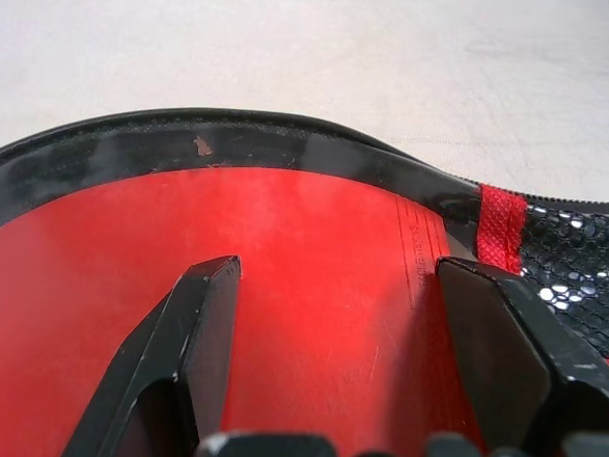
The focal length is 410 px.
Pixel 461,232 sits 11.5 cm from the camera.
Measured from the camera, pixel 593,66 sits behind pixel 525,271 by 8.8 cm.
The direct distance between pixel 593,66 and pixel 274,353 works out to 20.4 cm.
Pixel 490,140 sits 15.7 cm from the camera.
